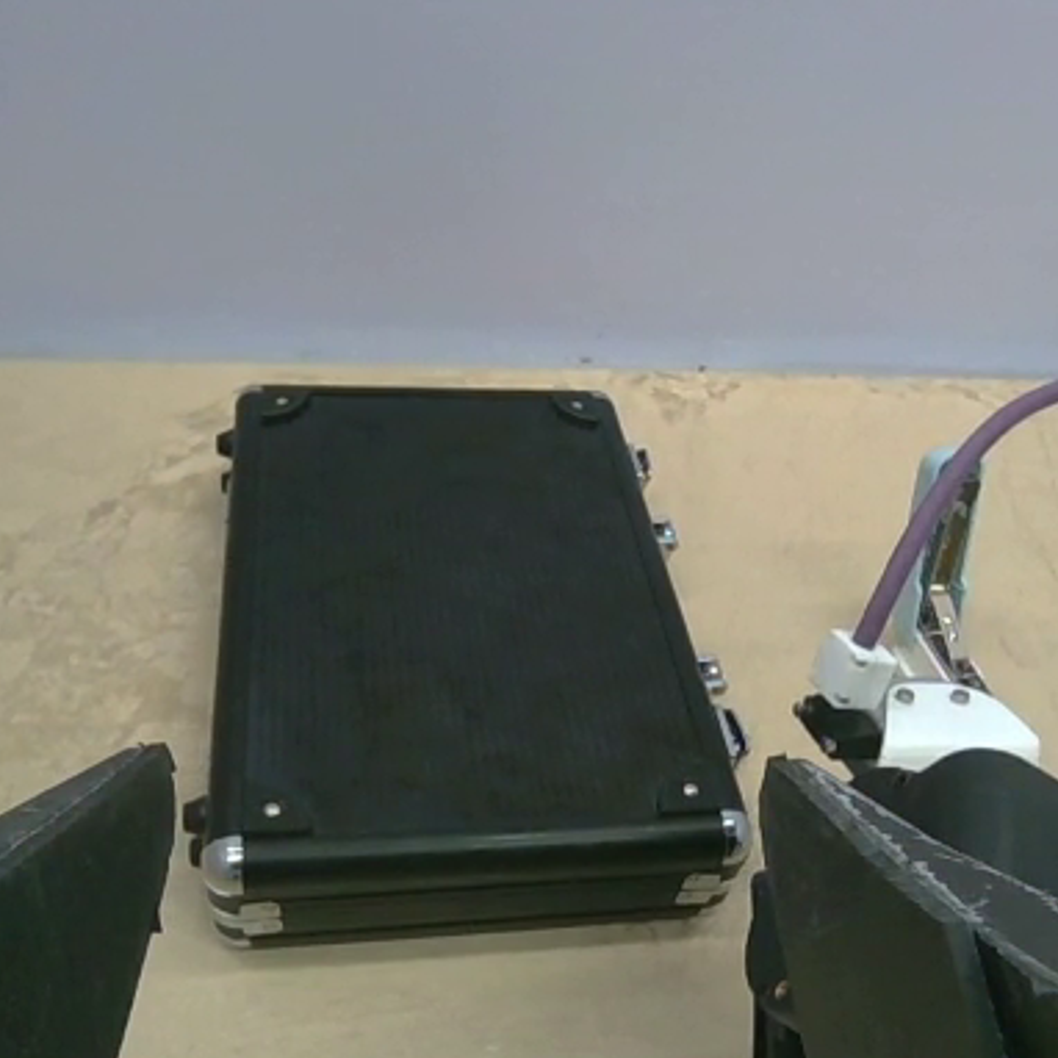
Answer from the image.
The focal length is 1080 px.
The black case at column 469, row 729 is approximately 7.8 in in width.
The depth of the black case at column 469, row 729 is 16.8 in.
